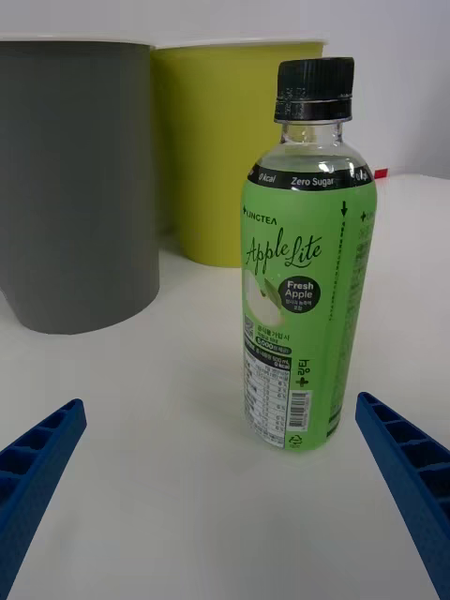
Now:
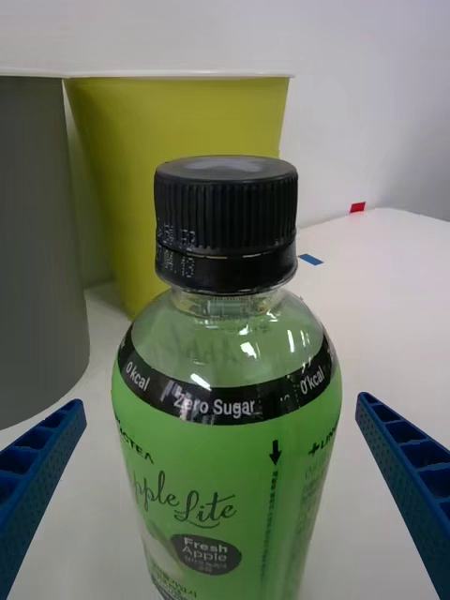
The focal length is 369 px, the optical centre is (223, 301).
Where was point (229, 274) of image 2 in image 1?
[320, 111]
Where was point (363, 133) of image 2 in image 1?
[385, 102]
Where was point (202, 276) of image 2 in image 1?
[307, 113]
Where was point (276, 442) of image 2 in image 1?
[344, 202]
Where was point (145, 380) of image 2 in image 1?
[273, 177]
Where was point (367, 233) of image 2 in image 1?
[391, 194]
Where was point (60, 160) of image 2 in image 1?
[150, 113]
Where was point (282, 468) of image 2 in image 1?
[347, 222]
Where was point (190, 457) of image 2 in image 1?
[299, 211]
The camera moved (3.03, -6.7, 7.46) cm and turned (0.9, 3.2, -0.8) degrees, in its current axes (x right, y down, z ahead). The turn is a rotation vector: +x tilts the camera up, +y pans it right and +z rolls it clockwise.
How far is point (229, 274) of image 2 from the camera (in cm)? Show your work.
In image 1: (320, 111)
Lens distortion: small
Without the rotation = (320, 111) rotated by (-0.9, -3.2, 0.8) degrees = (300, 122)
Parallax in y = 122 - 274 = -152 px
Pixels from centre = 122 - 301 = -179 px
Depth = (focal length * move down - pixels from centre * move ahead) / parallax = (369 * (-6.7) - (-179) * 7.46) / (-152) = (-2472.3 - (-1335.34)) / (-152) = -1136.96 / (-152) = 7.5 cm
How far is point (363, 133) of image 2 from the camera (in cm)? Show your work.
In image 1: (385, 102)
Lens distortion: small
Without the rotation = (385, 102) rotated by (-0.9, -3.2, 0.8) degrees = (362, 116)
Parallax in y = 116 - 133 = -17 px
Pixels from centre = 116 - 301 = -185 px
Depth = (focal length * move down - pixels from centre * move ahead) / parallax = (369 * (-6.7) - (-185) * 7.46) / (-17) = (-2472.3 - (-1380.1)) / (-17) = -1092.2 / (-17) = 64.2 cm
